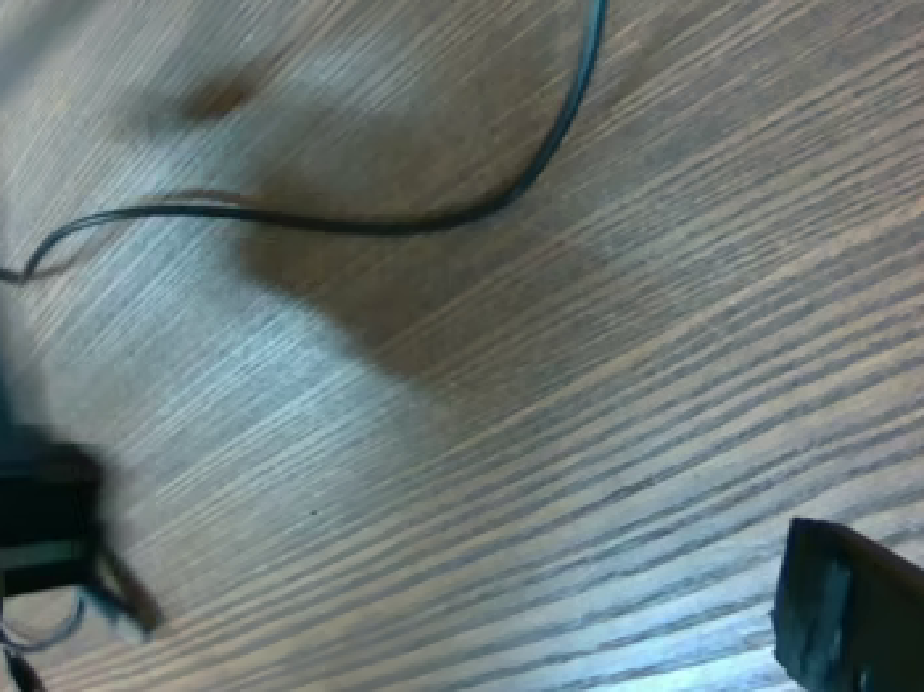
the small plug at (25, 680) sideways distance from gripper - left 192 millimetres
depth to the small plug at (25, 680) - 431 millimetres
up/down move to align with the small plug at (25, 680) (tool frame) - down 308 millimetres
